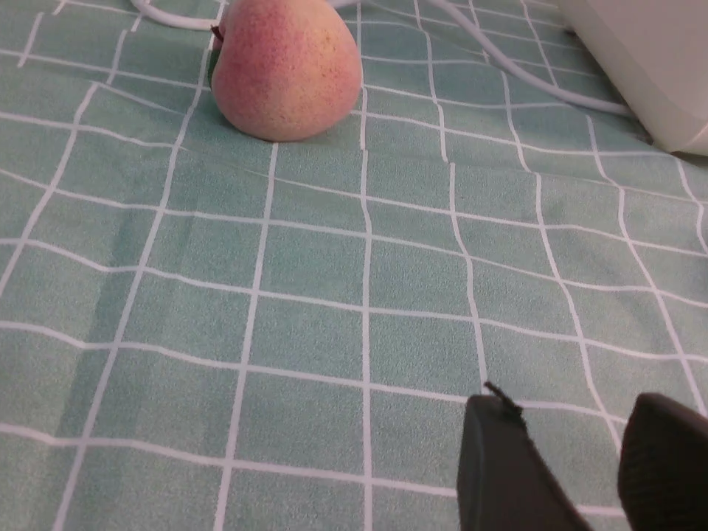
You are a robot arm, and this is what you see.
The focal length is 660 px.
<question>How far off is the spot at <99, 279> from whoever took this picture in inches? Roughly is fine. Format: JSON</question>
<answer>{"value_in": 10}</answer>
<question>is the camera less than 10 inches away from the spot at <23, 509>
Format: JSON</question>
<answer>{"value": true}</answer>
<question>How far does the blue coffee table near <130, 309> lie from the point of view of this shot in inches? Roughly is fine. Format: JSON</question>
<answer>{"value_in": 10}</answer>
